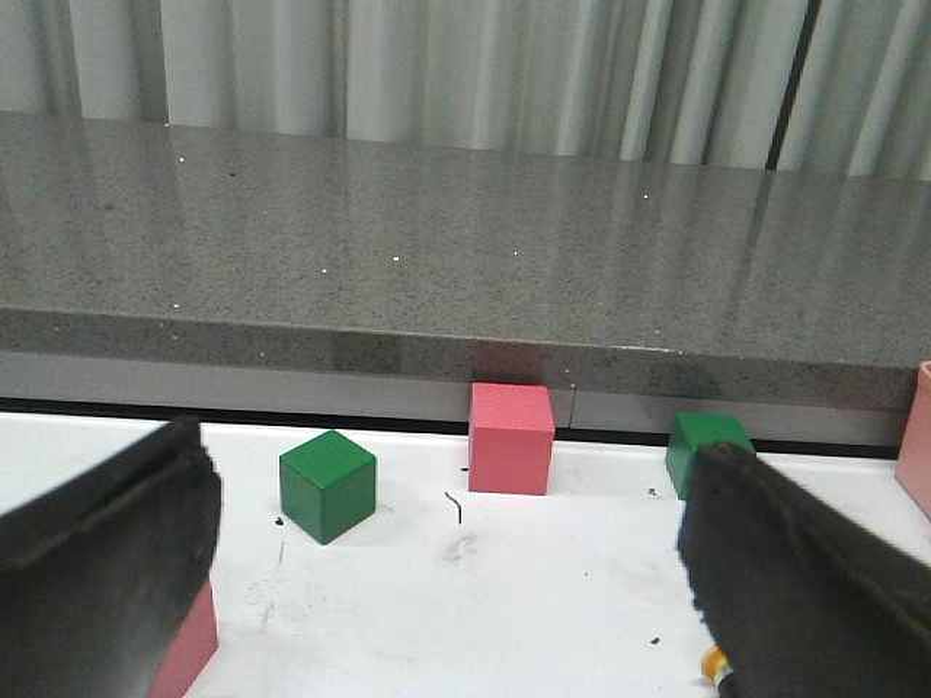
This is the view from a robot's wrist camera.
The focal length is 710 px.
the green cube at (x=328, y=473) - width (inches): 3
